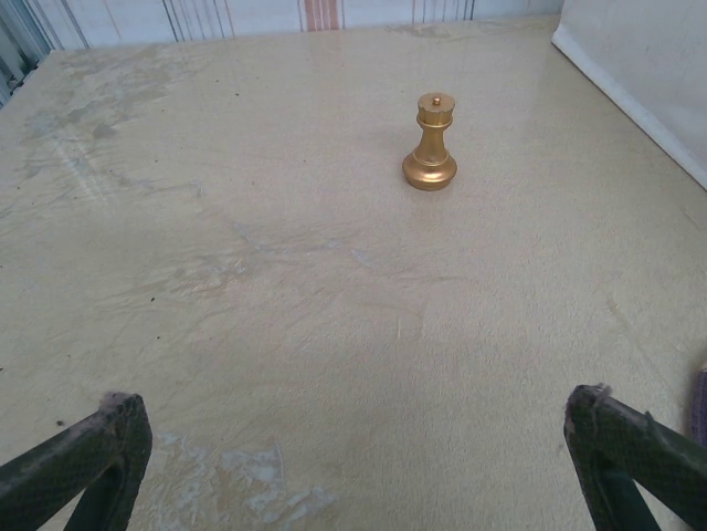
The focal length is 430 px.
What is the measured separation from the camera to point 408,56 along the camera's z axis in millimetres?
330

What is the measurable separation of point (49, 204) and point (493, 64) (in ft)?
1.017

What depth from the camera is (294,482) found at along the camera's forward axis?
14.7 cm

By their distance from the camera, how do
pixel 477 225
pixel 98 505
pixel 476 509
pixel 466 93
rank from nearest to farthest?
pixel 98 505 < pixel 476 509 < pixel 477 225 < pixel 466 93

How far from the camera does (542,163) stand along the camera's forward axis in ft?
0.799

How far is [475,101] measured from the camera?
0.287 m

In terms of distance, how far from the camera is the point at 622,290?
18.7 centimetres

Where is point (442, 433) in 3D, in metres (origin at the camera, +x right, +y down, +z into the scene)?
(0.034, 0.061, 0.155)

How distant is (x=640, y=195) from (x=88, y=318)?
10.99 inches

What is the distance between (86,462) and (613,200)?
0.804ft

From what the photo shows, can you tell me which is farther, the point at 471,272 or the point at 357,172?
the point at 357,172

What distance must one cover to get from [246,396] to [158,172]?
0.158 metres

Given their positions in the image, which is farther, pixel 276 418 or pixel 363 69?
pixel 363 69

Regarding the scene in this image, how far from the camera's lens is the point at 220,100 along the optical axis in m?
0.306

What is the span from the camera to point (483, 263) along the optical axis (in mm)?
201

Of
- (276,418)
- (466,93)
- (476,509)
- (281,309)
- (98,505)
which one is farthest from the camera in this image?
(466,93)

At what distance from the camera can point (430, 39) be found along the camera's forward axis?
347mm

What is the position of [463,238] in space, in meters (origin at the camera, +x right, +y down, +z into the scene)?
(0.056, -0.012, 0.211)

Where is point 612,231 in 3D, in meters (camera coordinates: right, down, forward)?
(0.129, -0.015, 0.209)

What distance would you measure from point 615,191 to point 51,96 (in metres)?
0.391

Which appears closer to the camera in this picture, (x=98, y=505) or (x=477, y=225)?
(x=98, y=505)

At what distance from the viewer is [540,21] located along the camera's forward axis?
0.357 metres
